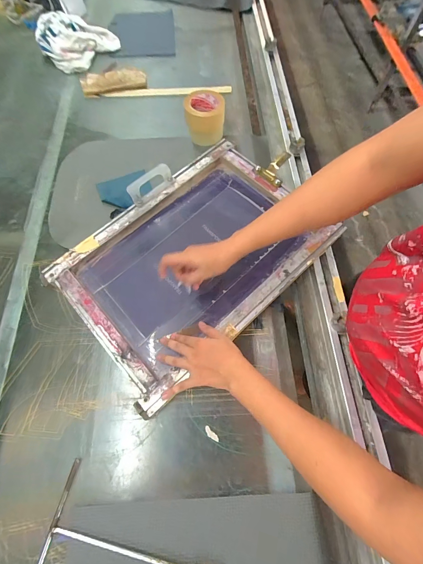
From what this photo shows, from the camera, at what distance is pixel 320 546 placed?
427 millimetres

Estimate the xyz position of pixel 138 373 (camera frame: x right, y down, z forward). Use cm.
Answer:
(-13.9, 17.3, 51.6)

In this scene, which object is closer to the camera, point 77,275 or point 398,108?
point 77,275

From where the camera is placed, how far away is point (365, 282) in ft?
1.288

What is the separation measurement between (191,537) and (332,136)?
2.013 meters

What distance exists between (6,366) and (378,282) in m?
0.687

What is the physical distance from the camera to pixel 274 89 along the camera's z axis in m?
0.861

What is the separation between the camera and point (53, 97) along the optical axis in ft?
2.872

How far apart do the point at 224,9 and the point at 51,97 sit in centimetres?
73.7

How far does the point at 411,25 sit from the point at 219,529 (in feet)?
8.038

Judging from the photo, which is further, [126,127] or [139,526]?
[126,127]

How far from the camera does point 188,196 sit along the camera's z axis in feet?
2.256

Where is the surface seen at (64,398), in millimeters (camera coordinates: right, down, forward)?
(-281, 224, 521)

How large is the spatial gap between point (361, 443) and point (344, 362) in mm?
138

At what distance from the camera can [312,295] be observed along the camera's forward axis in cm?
62.2

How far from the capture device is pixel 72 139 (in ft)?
2.579

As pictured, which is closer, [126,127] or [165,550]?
[165,550]

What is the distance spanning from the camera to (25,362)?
0.550 metres

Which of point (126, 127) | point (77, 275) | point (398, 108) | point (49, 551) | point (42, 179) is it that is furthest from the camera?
point (398, 108)

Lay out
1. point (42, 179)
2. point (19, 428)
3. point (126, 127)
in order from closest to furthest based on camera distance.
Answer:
point (19, 428) < point (42, 179) < point (126, 127)

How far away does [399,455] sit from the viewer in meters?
1.001

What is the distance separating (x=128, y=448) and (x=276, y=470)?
0.872 ft

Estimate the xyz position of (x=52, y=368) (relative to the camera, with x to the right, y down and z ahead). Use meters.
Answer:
(-0.318, 0.174, 0.545)
